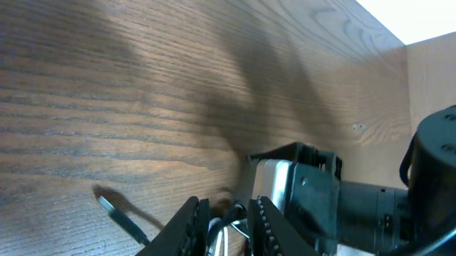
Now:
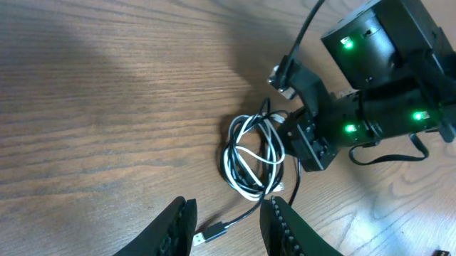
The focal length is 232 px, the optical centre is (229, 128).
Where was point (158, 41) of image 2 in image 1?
[220, 24]
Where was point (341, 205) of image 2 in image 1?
hidden
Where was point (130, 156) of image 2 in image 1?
[168, 148]
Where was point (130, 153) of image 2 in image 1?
[169, 145]
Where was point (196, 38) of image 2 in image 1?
[254, 33]
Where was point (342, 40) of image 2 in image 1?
moved
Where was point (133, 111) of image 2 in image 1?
[182, 96]
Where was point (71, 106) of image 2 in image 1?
[119, 72]
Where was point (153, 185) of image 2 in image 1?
[185, 187]
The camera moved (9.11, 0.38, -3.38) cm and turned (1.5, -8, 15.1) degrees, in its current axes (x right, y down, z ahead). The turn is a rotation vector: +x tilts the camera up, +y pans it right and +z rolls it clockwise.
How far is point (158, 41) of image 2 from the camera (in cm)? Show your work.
Match in image 1: (220, 24)
Lens distortion: small
Without the rotation = (220, 24) rotated by (-1.5, 8, -15.1) degrees = (226, 33)
Shift in x = 226 - 158 = 68 px
Pixels from centre = 226 - 229 = -3 px
Depth = (focal length * move right - pixels from centre * move ahead) / shift = (232 * 9.11 - (-3) * (-3.38)) / 68 = (2113.52 - 10.14) / 68 = 2103.38 / 68 = 30.9 cm
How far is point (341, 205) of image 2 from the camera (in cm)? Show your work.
Match in image 1: hidden, so can't triangulate
Depth by eye ~ 41.9 cm
